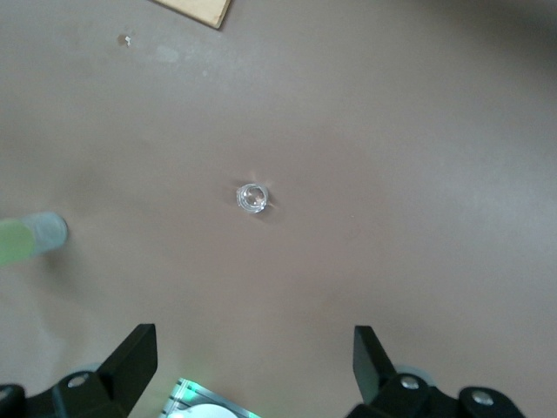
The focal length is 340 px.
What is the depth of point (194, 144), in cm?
60.7
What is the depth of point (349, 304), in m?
0.634
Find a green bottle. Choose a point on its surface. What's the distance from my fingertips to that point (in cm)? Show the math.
Where the fingertips would meet: at (258, 333), depth ~ 16.4 cm
Green bottle: at (36, 234), depth ~ 57.5 cm
Forward = object depth - fingertip depth = 57.5 - 16.4 = 41.1 cm
Right of the fingertips ~ -41.1 cm
Down from the fingertips ~ -1.8 cm
Total distance = sqrt(forward**2 + right**2 + down**2) = sqrt(41.1**2 + (-41.1)**2 + (-1.8)**2) = 58.2 cm
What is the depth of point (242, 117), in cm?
59.4
